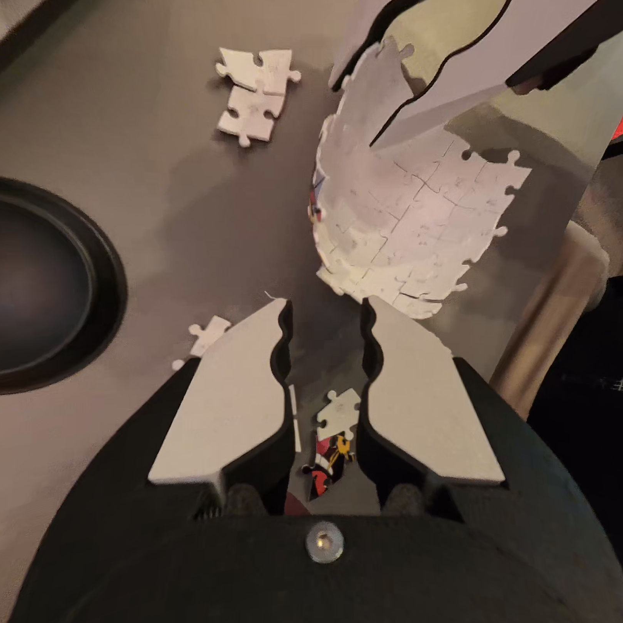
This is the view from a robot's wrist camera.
lens-to-black round stand near column 16, row 284 distance: 132 millimeters
point column 95, row 460 depth value: 66 millimeters
d_depth(point column 24, row 464, point column 433, row 506): 81 millimeters
distance camera to point column 532, row 24: 115 millimeters
